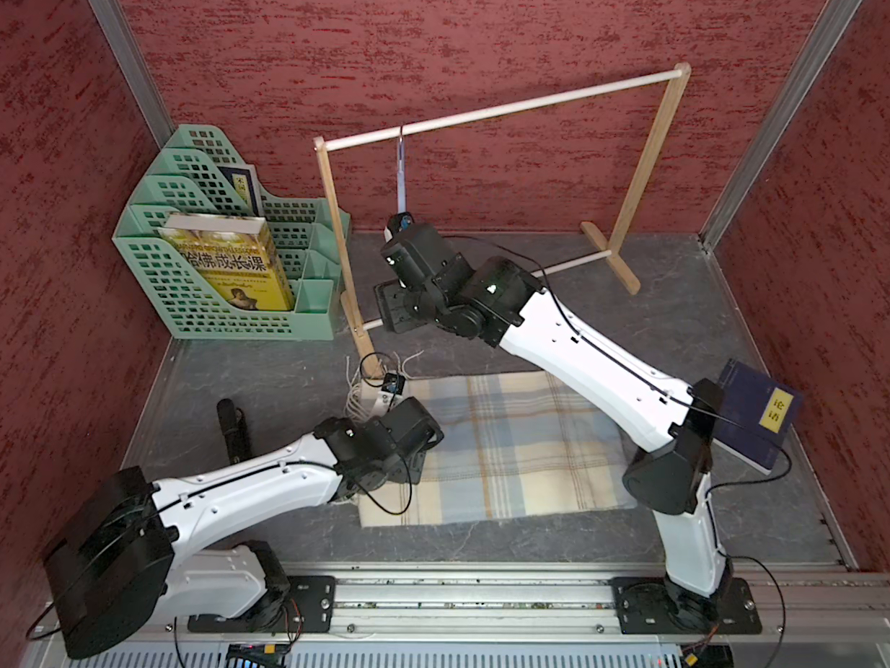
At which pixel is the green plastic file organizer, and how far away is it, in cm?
(213, 255), 89.6 cm
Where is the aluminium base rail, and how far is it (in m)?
(375, 607), 0.769 m
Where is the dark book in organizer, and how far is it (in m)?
(243, 179), 1.104 m
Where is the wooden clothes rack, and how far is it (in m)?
(617, 255), 1.179 m
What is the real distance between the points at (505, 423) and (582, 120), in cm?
60.2
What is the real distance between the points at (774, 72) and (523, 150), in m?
0.47
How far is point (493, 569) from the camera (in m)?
0.80
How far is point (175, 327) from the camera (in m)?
1.02
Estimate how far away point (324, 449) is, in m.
0.57
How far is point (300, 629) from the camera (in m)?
0.73
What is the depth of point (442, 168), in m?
1.12
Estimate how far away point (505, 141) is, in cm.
107.3
